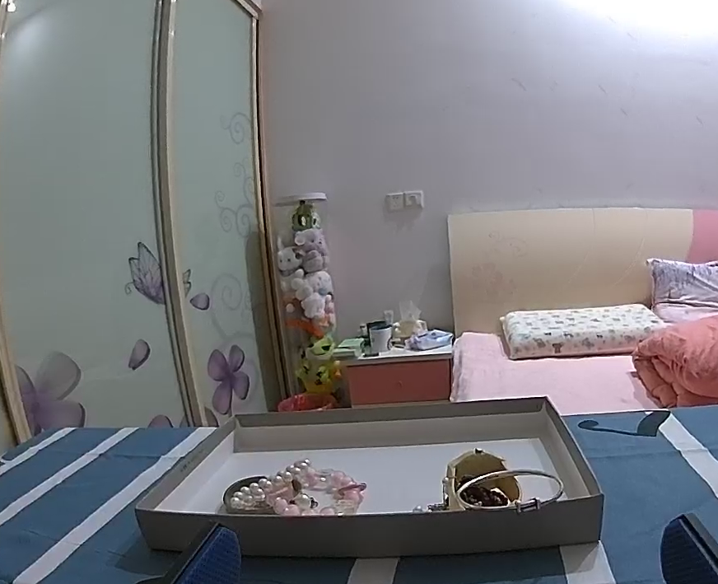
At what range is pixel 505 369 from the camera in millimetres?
1703

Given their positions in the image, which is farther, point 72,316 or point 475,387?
point 475,387

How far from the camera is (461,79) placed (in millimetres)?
2253

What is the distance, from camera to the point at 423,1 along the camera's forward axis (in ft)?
7.40

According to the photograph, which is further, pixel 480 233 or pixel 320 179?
pixel 320 179

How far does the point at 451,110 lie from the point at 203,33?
1182 mm

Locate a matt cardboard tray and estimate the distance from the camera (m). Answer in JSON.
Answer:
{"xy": [370, 539], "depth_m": 0.287}

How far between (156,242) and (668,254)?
2124 millimetres

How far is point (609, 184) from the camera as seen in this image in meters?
2.14

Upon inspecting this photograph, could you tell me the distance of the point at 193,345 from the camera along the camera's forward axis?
5.810ft

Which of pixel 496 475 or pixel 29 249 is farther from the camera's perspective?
pixel 29 249

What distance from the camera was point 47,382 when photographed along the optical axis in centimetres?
107.8

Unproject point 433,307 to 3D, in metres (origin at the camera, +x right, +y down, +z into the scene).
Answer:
(0.346, 0.072, 2.361)

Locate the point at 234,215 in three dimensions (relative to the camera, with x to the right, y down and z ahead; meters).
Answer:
(-0.552, -0.344, 2.185)

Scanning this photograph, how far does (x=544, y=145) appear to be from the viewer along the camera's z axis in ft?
7.20

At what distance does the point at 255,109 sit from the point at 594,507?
2501mm

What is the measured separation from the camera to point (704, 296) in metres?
1.88

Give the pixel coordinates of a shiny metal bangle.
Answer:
(517, 489)

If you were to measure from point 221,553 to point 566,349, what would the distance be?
1.86 m
